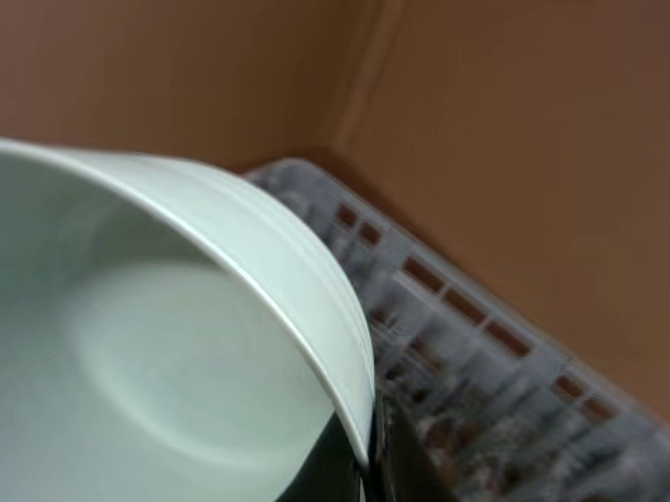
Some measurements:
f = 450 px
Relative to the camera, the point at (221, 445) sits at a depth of 0.13 m.
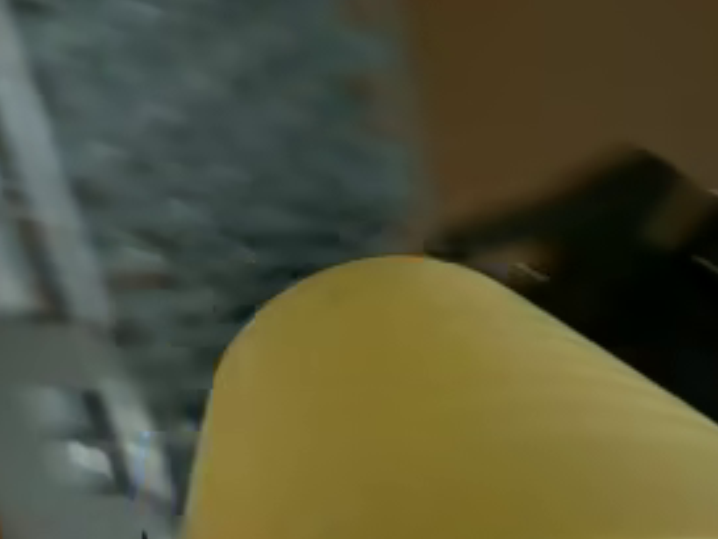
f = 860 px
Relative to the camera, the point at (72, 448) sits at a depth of 0.37 m.
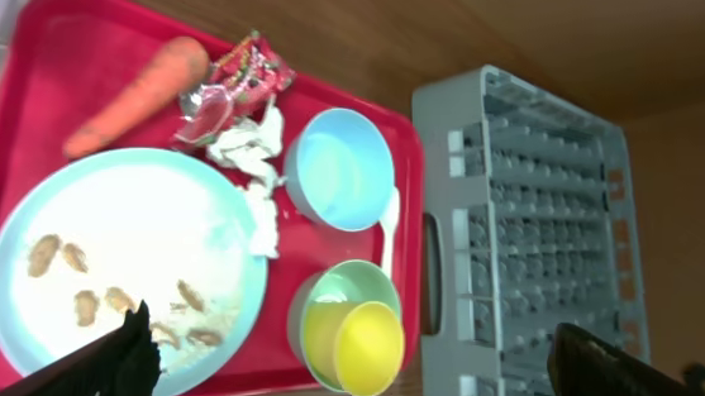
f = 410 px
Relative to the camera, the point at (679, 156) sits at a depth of 0.85 m.
